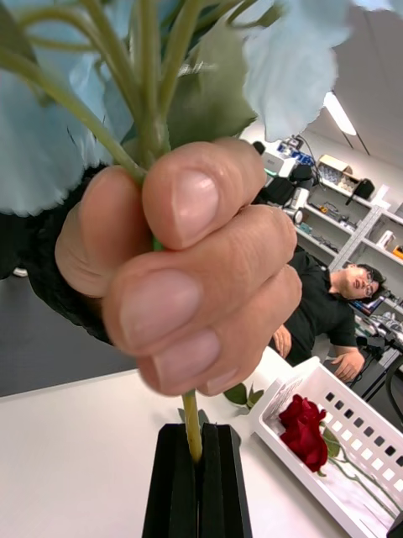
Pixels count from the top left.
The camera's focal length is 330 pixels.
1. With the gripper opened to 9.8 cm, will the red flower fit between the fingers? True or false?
true
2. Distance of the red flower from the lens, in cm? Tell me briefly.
The depth of the red flower is 57.4 cm.
